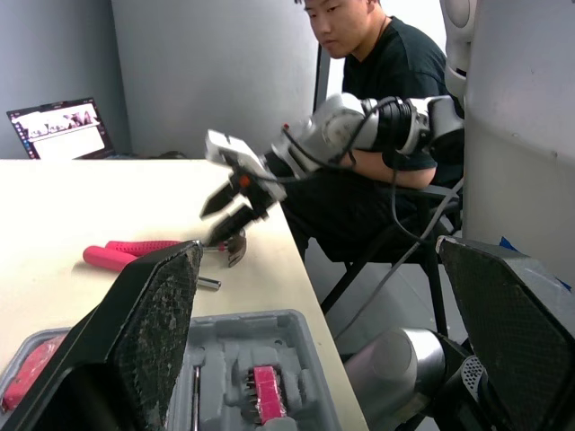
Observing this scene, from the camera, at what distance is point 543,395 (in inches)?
2.55

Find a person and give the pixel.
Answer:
[377, 54]

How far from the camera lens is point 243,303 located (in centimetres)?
37.3

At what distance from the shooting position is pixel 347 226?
96.6 centimetres

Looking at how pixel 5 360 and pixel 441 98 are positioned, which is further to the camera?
pixel 441 98

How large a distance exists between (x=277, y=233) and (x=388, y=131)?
0.669ft

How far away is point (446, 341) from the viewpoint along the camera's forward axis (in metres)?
0.41

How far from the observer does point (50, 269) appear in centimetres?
39.8

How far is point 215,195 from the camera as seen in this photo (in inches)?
17.84

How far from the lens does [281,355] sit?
0.30m

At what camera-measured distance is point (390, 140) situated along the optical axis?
411 millimetres

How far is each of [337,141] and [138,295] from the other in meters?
0.35

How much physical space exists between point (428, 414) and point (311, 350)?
19.2 cm

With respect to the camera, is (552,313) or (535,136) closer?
(552,313)

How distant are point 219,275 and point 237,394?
0.554ft

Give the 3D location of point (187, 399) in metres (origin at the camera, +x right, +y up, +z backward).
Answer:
(-0.076, -0.133, -0.257)

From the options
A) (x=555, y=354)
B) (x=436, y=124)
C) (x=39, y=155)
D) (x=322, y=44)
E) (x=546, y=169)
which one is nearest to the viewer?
(x=555, y=354)

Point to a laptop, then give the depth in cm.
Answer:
(57, 130), 99.2 cm

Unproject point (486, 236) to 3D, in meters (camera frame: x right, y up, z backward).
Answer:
(0.134, -0.013, -0.241)
